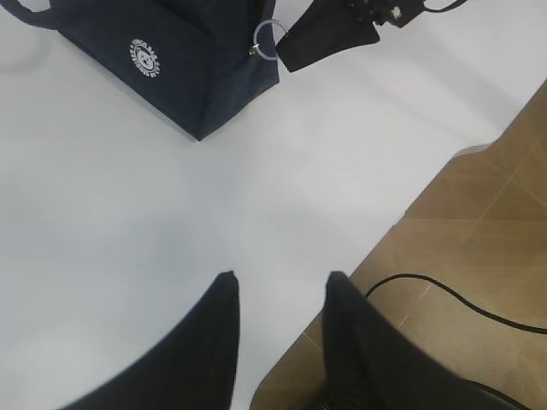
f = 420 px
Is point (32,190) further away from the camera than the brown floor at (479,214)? no
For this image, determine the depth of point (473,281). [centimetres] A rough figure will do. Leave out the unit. 119
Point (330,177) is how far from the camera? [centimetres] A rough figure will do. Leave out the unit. 42
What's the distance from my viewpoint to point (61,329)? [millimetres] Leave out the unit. 333
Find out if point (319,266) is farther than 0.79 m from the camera no
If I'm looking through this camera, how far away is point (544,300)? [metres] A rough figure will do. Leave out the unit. 1.20
